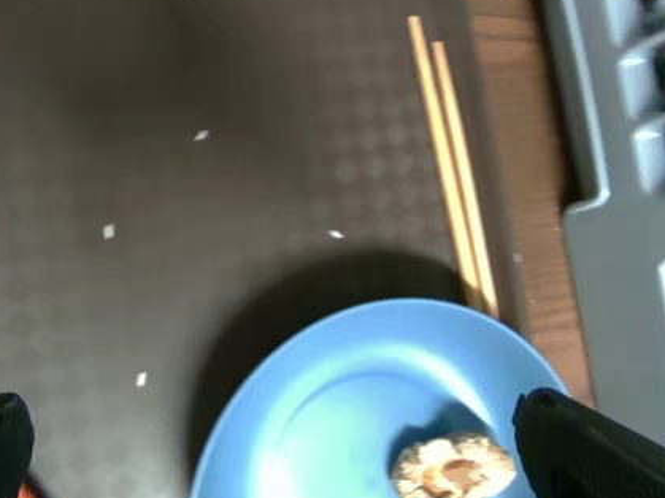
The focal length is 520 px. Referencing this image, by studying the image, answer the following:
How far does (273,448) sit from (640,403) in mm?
202

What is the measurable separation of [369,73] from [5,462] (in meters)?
0.27

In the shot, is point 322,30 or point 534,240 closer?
point 322,30

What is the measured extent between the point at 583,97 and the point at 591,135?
22 millimetres

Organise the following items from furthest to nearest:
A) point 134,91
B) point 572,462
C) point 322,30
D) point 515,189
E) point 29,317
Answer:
point 515,189 → point 322,30 → point 134,91 → point 29,317 → point 572,462

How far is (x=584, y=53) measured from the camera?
0.30m

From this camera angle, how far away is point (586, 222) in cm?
31.6

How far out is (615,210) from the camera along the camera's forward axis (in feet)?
0.97

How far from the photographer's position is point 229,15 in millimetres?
274

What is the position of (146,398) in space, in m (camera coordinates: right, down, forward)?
(-0.093, 0.075, 0.250)

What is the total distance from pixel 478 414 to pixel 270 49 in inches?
9.20

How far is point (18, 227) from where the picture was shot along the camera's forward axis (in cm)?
23.5

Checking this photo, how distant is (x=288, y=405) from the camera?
26.3 cm

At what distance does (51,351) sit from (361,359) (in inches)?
6.10

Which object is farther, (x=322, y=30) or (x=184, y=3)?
(x=322, y=30)

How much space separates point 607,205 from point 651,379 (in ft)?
0.31

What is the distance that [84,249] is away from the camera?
0.24 metres

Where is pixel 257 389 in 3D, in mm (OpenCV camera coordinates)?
(-34, 63, 232)

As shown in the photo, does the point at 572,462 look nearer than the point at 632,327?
Yes

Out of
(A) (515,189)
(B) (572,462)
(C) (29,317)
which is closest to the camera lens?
(B) (572,462)

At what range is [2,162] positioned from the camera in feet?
0.77

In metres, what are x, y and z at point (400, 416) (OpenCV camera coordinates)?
(0.036, 0.091, 0.289)

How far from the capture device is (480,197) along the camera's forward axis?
0.31 m
